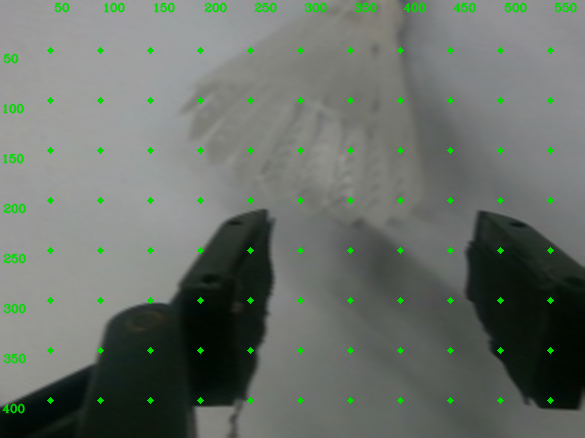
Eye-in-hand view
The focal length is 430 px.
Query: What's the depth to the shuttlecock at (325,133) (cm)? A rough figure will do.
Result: 14
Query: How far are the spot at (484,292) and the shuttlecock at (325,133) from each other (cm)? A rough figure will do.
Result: 7
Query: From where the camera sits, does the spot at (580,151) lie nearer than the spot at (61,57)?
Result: Yes.
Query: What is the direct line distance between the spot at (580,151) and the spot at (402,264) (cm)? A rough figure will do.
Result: 7
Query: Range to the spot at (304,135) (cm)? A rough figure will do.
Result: 14
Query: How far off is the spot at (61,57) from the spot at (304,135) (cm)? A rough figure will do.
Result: 9
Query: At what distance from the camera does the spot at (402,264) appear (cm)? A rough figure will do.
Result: 13
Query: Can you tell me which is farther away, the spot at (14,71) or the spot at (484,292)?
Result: spot at (14,71)
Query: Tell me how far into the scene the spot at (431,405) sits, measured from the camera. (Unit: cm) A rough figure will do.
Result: 13
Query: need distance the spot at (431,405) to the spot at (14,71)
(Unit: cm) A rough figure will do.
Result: 18
